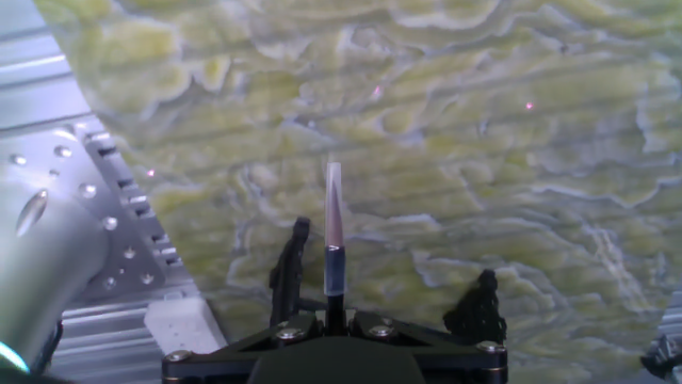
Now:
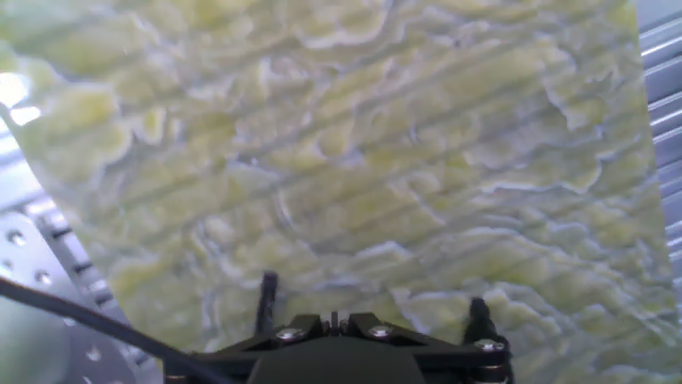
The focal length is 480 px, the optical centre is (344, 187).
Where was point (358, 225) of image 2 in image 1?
[399, 196]
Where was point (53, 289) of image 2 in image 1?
[96, 197]
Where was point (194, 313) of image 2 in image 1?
[227, 235]
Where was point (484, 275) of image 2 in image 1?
[503, 255]
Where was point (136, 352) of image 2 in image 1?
[168, 253]
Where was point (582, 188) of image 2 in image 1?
[630, 203]
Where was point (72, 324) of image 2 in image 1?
[112, 226]
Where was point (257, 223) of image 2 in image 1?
[301, 177]
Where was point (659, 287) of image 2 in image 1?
[658, 291]
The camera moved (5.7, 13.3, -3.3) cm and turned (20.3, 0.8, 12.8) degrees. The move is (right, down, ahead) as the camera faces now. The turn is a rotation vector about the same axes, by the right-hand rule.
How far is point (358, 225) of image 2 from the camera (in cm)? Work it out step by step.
In image 1: (399, 196)
Lens distortion: small
With the camera's turn undone = (399, 196) rotated by (-20.3, -0.8, -12.8) degrees = (416, 360)
Shift in y = 360 − 225 = 135 px
Pixels from centre = 360 − 187 = 173 px
Depth = (focal length × move down − pixels from centre × move ahead) / shift = (480 × 13.3 − 173 × (-3.3)) / 135 = (6384 − (-570.9)) / 135 = 6954.9 / 135 = 51.5 cm
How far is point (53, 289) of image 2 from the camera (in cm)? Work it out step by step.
In image 1: (96, 197)
Lens distortion: small
With the camera's turn undone = (96, 197) rotated by (-20.3, -0.8, -12.8) degrees = (92, 439)
Shift in y = 439 − 289 = 150 px
Pixels from centre = 439 − 187 = 252 px
Depth = (focal length × move down − pixels from centre × move ahead) / shift = (480 × 13.3 − 252 × (-3.3)) / 150 = (6384 − (-831.6)) / 150 = 7215.6 / 150 = 48.1 cm
